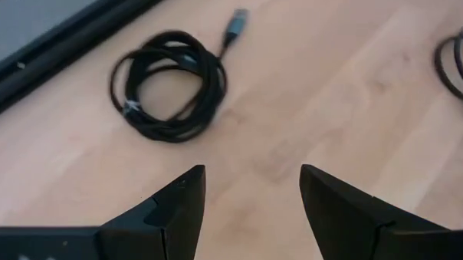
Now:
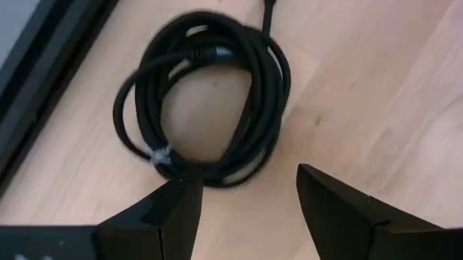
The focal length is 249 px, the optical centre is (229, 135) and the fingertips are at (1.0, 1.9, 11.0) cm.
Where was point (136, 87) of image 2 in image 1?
[132, 62]
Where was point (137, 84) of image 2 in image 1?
[133, 61]
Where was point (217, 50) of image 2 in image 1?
[185, 56]
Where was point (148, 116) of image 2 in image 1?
[130, 84]
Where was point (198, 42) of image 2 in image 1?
[175, 49]
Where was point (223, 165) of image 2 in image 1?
[169, 124]
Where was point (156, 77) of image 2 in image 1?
[144, 62]
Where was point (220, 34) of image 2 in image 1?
[189, 48]
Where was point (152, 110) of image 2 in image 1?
[137, 79]
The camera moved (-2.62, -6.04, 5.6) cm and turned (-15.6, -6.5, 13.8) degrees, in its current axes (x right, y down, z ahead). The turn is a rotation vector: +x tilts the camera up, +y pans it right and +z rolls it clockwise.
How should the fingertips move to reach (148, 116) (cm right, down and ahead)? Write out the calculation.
Same point in image 1: (130, 84)
Lens distortion: small
Corrected for the turn = (130, 84) rotated by (15.6, 6.5, -13.8) degrees = (137, 36)
Disparity in y = 36 − 116 = -80 px
Pixels from centre = 36 − 135 = -99 px
Depth = (focal length × move down − pixels from centre × move ahead) / disparity = (249 × (-6.04) − (-99) × 5.6) / (-80) = (-1503.96 − (-554.4)) / (-80) = -949.56 / (-80) = 11.9 cm
Right of the camera = (x − centre x) × depth / focal length = (148 − 229) × 11.9 / 249 = -3.9 cm
Down from the camera = (y − centre y) × depth / focal length = (116 − 135) × 11.9 / 249 = -0.9 cm
From the fingertips = (right, down, depth) − fingertips = (-3.9, -0.9, 11.9) − (1.0, 1.9, 11.0) = (-4.9, -2.8, 0.9) cm
Between the fingers? no
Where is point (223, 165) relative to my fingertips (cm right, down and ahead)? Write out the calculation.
Same point in image 1: (169, 124)
Lens distortion: small
Corrected for the turn = (169, 124) rotated by (15.6, 6.5, -13.8) degrees = (187, 67)
Disparity in y = 67 − 165 = -98 px
Pixels from centre = 67 − 135 = -68 px
Depth = (focal length × move down − pixels from centre × move ahead) / disparity = (249 × (-6.04) − (-68) × 5.6) / (-98) = (-1503.96 − (-380.8)) / (-98) = -1123.16 / (-98) = 11.5 cm
Right of the camera = (x − centre x) × depth / focal length = (223 − 229) × 11.5 / 249 = -0.3 cm
Down from the camera = (y − centre y) × depth / focal length = (165 − 135) × 11.5 / 249 = 1.4 cm
From the fingertips = (right, down, depth) − fingertips = (-0.3, 1.4, 11.5) − (1.0, 1.9, 11.0) = (-1.3, -0.5, 0.5) cm
Between the fingers? maybe
